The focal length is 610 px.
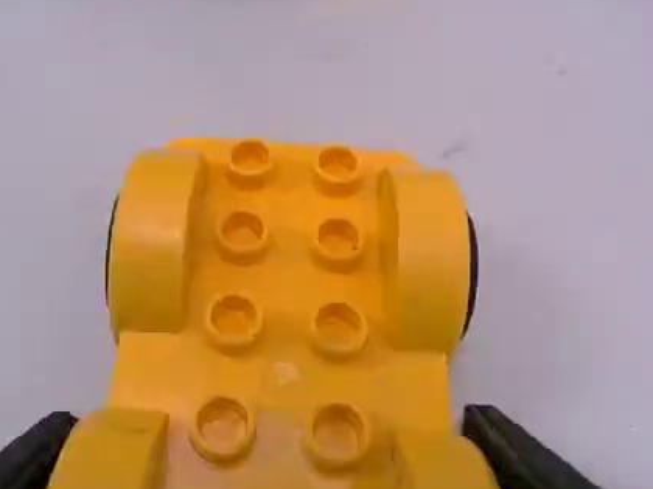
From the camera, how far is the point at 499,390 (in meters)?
0.120

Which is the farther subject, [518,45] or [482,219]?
[518,45]

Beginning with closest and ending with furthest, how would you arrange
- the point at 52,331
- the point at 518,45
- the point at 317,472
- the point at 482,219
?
the point at 317,472 < the point at 52,331 < the point at 482,219 < the point at 518,45

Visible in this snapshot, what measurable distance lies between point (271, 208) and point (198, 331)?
0.025 m

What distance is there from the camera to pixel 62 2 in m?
0.159

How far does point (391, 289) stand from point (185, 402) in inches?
1.36

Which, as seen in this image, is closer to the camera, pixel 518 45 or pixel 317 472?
pixel 317 472

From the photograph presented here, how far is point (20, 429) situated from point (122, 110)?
0.076 metres

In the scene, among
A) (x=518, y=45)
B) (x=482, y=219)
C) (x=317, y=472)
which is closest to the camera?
(x=317, y=472)

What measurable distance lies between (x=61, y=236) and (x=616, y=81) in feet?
0.474

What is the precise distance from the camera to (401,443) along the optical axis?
8.1 centimetres

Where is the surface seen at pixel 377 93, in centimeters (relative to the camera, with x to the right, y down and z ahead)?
(1.3, -3.8, 15.4)

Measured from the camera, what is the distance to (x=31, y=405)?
107 millimetres

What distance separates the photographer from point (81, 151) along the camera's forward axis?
136mm

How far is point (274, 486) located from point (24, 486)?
31 mm

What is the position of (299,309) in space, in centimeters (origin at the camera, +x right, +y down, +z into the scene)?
(-0.4, 1.0, 9.4)

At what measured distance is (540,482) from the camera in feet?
0.234

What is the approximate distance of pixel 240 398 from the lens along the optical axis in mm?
83

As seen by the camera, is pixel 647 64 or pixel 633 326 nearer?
pixel 633 326

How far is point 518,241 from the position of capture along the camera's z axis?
13.7cm

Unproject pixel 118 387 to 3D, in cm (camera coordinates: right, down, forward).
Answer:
(-2.9, 2.0, 8.3)

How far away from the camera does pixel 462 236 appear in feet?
0.309

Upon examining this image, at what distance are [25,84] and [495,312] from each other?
12.2cm
